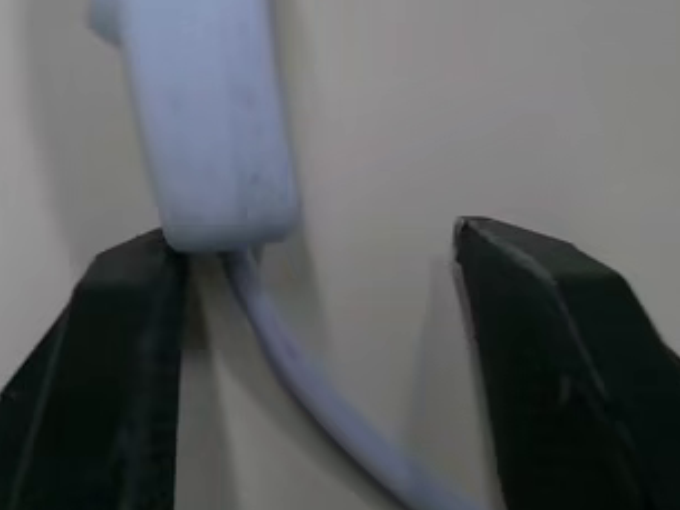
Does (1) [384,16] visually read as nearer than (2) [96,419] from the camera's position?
No

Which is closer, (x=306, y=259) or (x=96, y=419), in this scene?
(x=96, y=419)

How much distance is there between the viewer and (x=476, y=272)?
0.092m

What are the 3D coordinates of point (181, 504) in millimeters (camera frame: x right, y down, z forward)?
(-17, 26, 94)

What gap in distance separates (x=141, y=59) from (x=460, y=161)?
4.5cm

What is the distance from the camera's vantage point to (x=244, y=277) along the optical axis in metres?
0.098

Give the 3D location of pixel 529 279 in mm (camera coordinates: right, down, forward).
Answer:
(17, 2, 82)

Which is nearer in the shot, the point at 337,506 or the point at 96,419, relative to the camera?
the point at 96,419

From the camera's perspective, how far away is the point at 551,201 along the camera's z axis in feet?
0.357

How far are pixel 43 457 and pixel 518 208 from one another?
0.065 m

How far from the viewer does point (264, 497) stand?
0.097 metres

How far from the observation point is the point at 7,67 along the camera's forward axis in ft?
0.338

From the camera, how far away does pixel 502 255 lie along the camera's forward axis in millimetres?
86

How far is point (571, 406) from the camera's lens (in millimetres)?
73

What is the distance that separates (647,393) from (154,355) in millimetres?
38

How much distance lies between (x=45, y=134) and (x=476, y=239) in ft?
0.169

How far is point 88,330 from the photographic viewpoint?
7.0 centimetres

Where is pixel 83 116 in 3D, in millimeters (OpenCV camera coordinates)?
(-31, -17, 103)

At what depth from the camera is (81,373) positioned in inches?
2.71

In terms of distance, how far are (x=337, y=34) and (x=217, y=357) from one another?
0.042 meters
